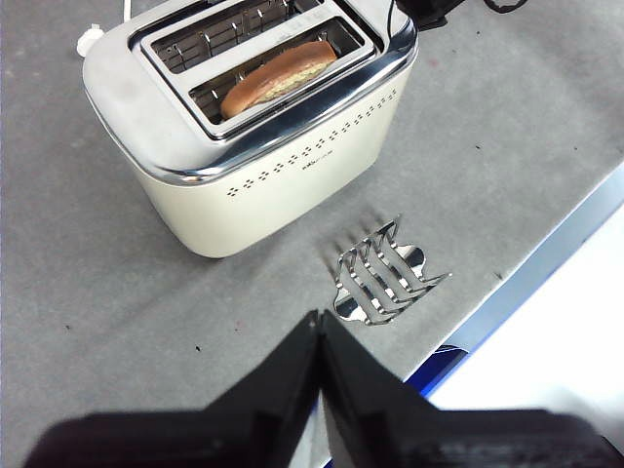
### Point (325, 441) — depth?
0.404 m

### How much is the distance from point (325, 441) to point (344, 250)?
0.187 m

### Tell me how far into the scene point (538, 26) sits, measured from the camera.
0.627 m

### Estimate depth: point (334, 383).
0.095 m

